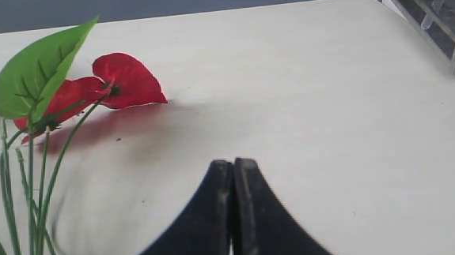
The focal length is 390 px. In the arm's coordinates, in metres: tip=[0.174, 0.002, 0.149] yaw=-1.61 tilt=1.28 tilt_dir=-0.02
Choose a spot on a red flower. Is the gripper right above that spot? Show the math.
Red flower: pixel (128, 85)
Going straight down, the gripper lands: below the image
Gap right in the image ≈ -0.119 m
Gap up in the image ≈ 0.250 m
Image right, in the arm's axes = (cos(yaw), sin(yaw)) = (cos(-1.61), sin(-1.61)) = (-0.039, -0.999)
Image up, in the arm's axes = (-sin(yaw), cos(yaw)) = (0.999, -0.039)
Move = gap right × image right + gap up × image up = -0.119 × (-0.039, -0.999) + 0.250 × (0.999, -0.039) = (0.254, 0.109) m
New position = tip + move = (0.174, 0.002) + (0.254, 0.109) = (0.428, 0.111) m
Distance to move = √(0.254² + 0.109²) = 0.276 m
Lined up (within 0.02 m)? 0.276 ≥ 0.02, so no
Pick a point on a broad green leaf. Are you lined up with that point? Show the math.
Broad green leaf: pixel (32, 77)
Going straight down, the gripper lands: below the image
Gap right in the image ≈ -0.157 m
Gap up in the image ≈ 0.164 m
Image right, in the arm's axes = (cos(yaw), sin(yaw)) = (cos(-1.61), sin(-1.61)) = (-0.039, -0.999)
Image up, in the arm's axes = (-sin(yaw), cos(yaw)) = (0.999, -0.039)
Move = gap right × image right + gap up × image up = -0.157 × (-0.039, -0.999) + 0.164 × (0.999, -0.039) = (0.170, 0.150) m
New position = tip + move = (0.174, 0.002) + (0.170, 0.150) = (0.344, 0.152) m
Distance to move = √(0.170² + 0.150²) = 0.227 m
Lined up (within 0.02 m)? 0.227 ≥ 0.02, so no
